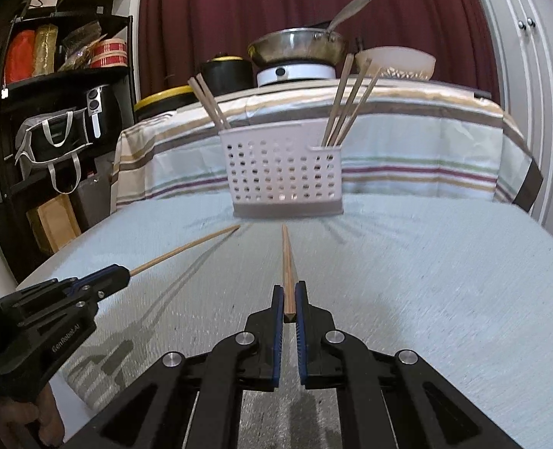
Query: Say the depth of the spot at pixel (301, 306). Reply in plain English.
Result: Estimated at 9.5 cm.
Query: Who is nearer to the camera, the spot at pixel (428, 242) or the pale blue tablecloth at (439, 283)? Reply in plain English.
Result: The pale blue tablecloth at (439, 283), it seems.
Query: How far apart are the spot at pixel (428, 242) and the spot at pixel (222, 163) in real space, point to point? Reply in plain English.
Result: It's about 52.7 cm.
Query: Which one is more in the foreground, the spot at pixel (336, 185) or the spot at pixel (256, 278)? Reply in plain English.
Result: The spot at pixel (256, 278) is in front.
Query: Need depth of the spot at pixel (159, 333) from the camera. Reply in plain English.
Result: Approximately 18.0 cm.
